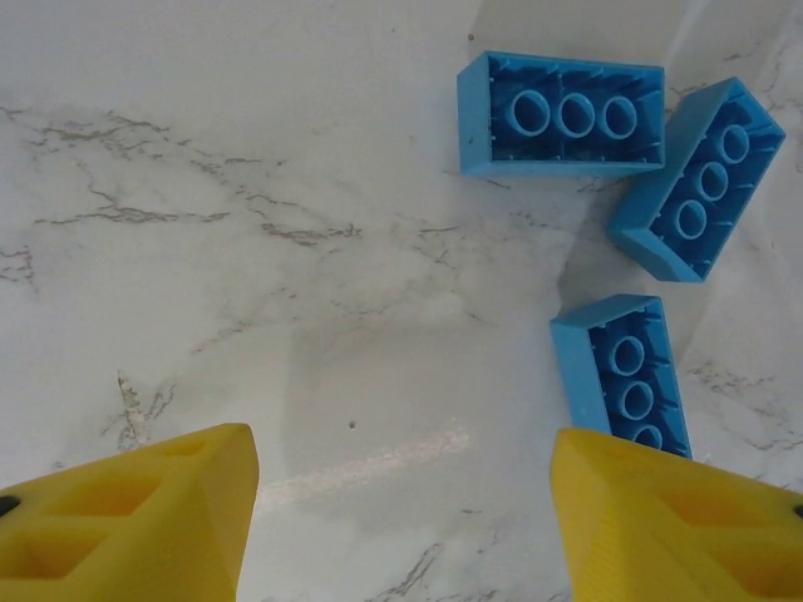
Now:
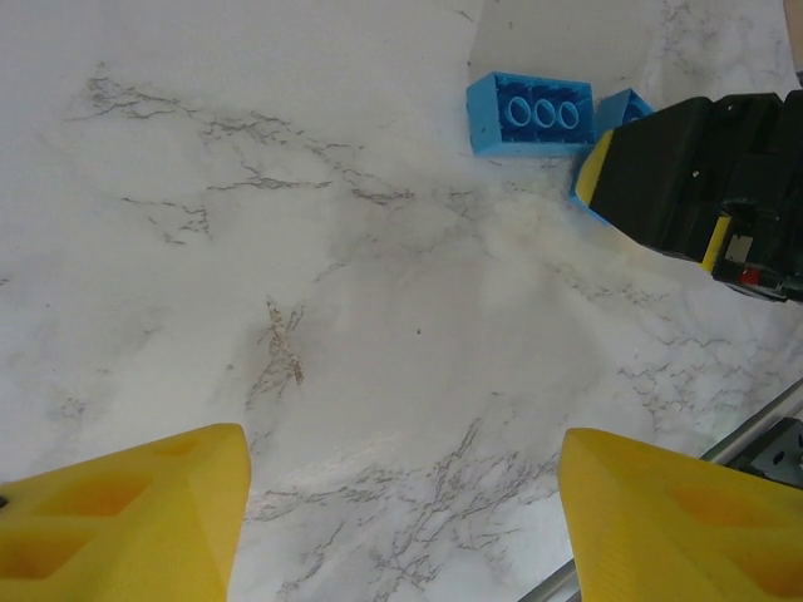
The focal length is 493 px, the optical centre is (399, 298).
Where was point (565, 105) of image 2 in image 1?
[615, 103]
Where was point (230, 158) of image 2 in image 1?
[71, 180]
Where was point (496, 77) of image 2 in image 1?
[491, 59]
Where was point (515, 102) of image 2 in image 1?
[524, 98]
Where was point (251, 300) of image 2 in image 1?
[95, 376]
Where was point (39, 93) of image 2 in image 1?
out of view
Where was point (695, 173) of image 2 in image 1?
out of view
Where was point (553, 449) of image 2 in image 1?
[554, 589]
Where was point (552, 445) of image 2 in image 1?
[553, 584]
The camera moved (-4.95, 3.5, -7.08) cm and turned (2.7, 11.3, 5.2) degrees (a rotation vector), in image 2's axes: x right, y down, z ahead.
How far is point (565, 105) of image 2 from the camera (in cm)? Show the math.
In image 1: (615, 103)
Lens distortion: small
Corrected for the turn = (615, 103) rotated by (-2.7, -11.3, -5.2) degrees = (489, 127)
Parallax in x = 489 - 565 = -76 px
Pixels from centre = 489 - 399 = 90 px
Depth = (focal length × move right - pixels from centre × move ahead) / parallax = (493 × (-4.95) - 90 × (-7.08)) / (-76) = (-2440.35 - (-637.2)) / (-76) = -1803.15 / (-76) = 23.7 cm
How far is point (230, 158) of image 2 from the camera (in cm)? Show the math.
In image 1: (71, 180)
Lens distortion: small
Corrected for the turn = (71, 180) rotated by (-2.7, -11.3, -5.2) degrees = (-99, 226)
Parallax in x = -99 - 230 = -329 px
Pixels from centre = -99 - 399 = -498 px
Depth = (focal length × move right - pixels from centre × move ahead) / parallax = (493 × (-4.95) - (-498) × (-7.08)) / (-329) = (-2440.35 - 3525.84) / (-329) = -5966.19 / (-329) = 18.1 cm
